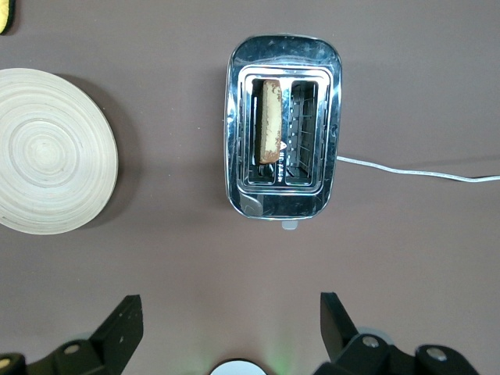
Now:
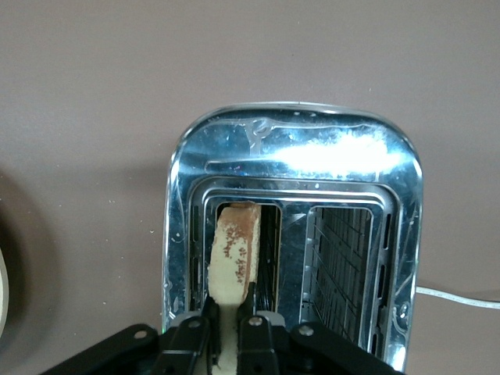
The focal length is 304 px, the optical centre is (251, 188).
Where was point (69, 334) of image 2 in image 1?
[148, 195]
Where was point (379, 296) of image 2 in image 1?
[323, 124]
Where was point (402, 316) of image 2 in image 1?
[333, 135]
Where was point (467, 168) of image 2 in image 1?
[394, 84]
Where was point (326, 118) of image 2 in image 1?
[298, 39]
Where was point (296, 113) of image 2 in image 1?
[285, 37]
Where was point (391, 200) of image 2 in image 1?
[328, 77]
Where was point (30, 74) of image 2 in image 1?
[122, 27]
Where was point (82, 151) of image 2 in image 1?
[155, 76]
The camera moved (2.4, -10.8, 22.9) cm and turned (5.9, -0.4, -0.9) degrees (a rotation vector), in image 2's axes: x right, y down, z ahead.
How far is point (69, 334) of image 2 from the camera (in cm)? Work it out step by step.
Match in image 1: (148, 195)
Lens distortion: small
Corrected for the turn = (148, 195) rotated by (-5.9, 0.4, 0.9) degrees = (149, 225)
Shift in y = 225 − 334 = -109 px
Pixels from centre = 225 − 188 = 37 px
Depth = (focal length × move down − pixels from centre × move ahead) ÷ shift = (304 × (-10.8) − 37 × 22.9) ÷ (-109) = (-3283.2 − 847.3) ÷ (-109) = -4130.5 ÷ (-109) = 37.9 cm
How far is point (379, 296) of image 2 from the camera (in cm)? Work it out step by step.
Match in image 1: (323, 124)
Lens distortion: small
Corrected for the turn = (323, 124) rotated by (-5.9, 0.4, 0.9) degrees = (325, 157)
Shift in y = 157 − 296 = -139 px
Pixels from centre = 157 − 188 = -31 px
Depth = (focal length × move down − pixels from centre × move ahead) ÷ shift = (304 × (-10.8) − (-31) × 22.9) ÷ (-139) = (-3283.2 − (-709.9)) ÷ (-139) = -2573.3 ÷ (-139) = 18.5 cm
